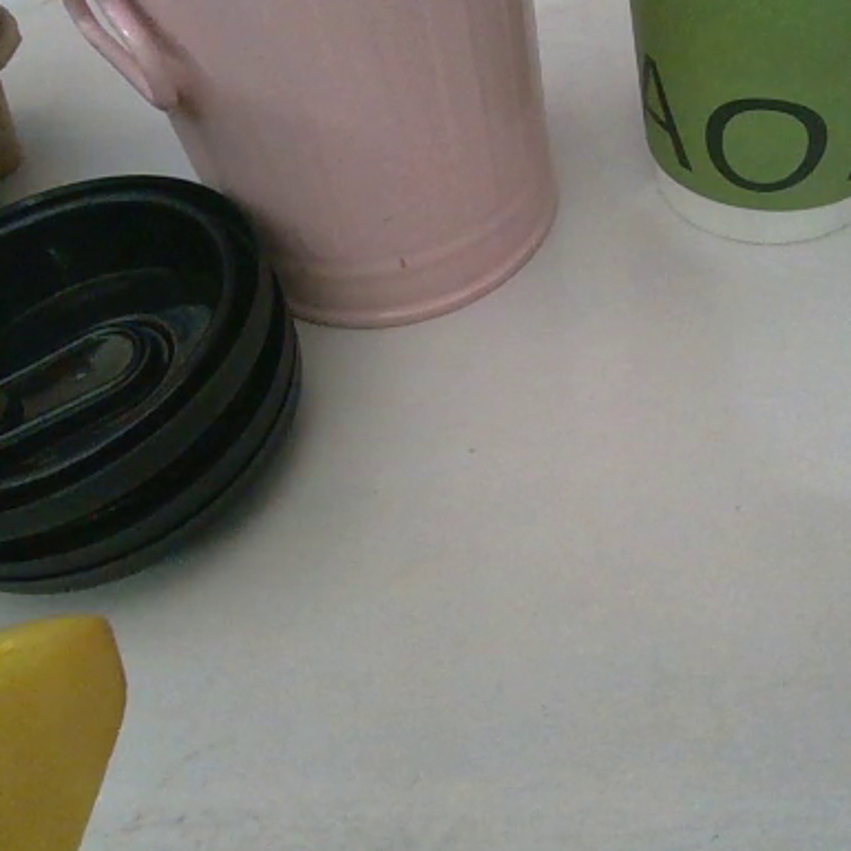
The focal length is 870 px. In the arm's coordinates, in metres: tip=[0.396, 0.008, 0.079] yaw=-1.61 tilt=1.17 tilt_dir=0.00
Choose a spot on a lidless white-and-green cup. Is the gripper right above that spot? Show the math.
Lidless white-and-green cup: at (810, 23)
Spot straight below the gripper: (581, 812)
Gap right in the image ≈ 0.051 m
Gap up in the image ≈ 0.124 m
Image right, in the arm's axes = (cos(yaw), sin(yaw)) = (cos(-1.61), sin(-1.61)) = (-0.039, -0.999)
Image up, in the arm's axes = (-sin(yaw), cos(yaw)) = (0.999, -0.039)
Move = gap right · image right + gap up · image up = 0.051 · (-0.039, -0.999) + 0.124 · (0.999, -0.039) = (0.122, -0.056) m
Goal = tip + move = (0.396, 0.008) + (0.122, -0.056) = (0.518, -0.048) m
Distance to move = √(0.122² + (-0.056)²) = 0.134 m
Lined up (within 0.02 m)? 0.134 ≥ 0.02, so no
